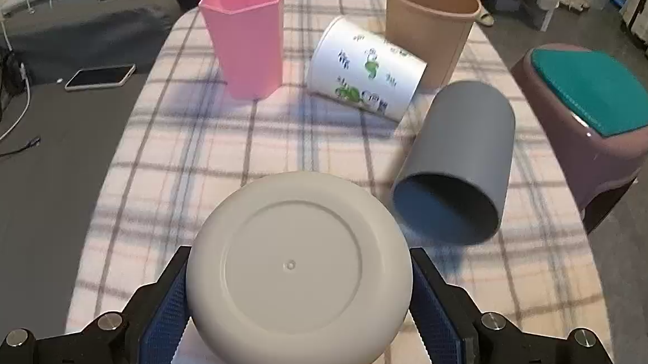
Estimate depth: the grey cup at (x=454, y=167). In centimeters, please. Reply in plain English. Seen from the camera, the grey cup at (x=454, y=167) lies at a depth of 17.1 centimeters.
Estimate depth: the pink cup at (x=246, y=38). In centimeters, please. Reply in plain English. Seen from the camera, the pink cup at (x=246, y=38) lies at a depth of 24.8 centimeters.
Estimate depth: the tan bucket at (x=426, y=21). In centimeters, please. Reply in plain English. Seen from the camera, the tan bucket at (x=426, y=21) lies at a depth of 25.1 centimeters.
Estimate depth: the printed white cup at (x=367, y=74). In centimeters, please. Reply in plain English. Seen from the camera, the printed white cup at (x=367, y=74) lies at a depth of 25.0 centimeters.
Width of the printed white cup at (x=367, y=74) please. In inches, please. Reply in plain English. For the printed white cup at (x=367, y=74), the width is 3.3 inches.
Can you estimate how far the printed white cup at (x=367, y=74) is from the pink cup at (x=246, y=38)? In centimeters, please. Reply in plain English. Going straight from the pink cup at (x=246, y=38) to the printed white cup at (x=367, y=74) covers 9.5 centimeters.
